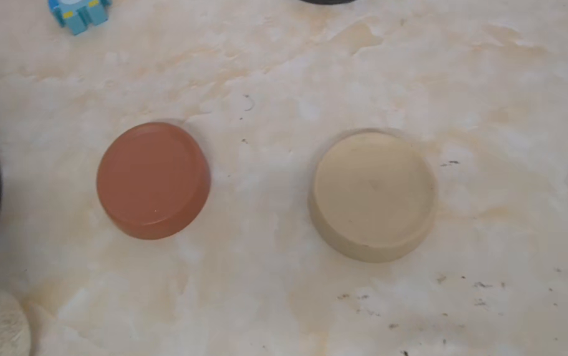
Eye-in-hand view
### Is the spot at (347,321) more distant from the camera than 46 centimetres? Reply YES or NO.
NO

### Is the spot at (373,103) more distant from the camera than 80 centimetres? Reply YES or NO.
NO

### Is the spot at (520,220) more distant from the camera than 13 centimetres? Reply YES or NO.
YES

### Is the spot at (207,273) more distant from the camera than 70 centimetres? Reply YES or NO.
NO

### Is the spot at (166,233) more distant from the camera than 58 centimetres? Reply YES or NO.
NO

